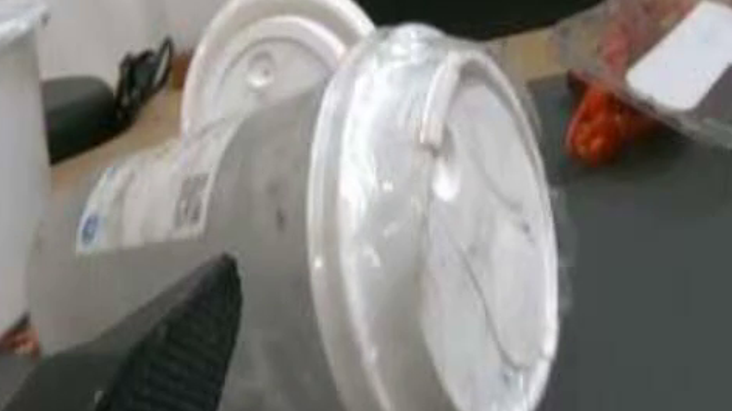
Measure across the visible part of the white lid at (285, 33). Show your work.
Actual size ≈ 7.0 cm
Edge pixels: (188, 73), (356, 5)
Apparent size = √((356 − 188)² + (73 − 5)²) = 181 px
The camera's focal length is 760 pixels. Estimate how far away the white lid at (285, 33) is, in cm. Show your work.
Distance from the camera = focal length × actual size / apparent size = 760 × 7.0 / 181 = 29.4 cm
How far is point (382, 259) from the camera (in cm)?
15.1
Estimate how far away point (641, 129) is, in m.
0.38
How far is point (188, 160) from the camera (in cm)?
19.4
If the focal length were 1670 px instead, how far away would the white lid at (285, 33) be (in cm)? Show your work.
Distance from the camera = focal length × actual size / apparent size = 1670 × 7.0 / 181 = 64.6 cm
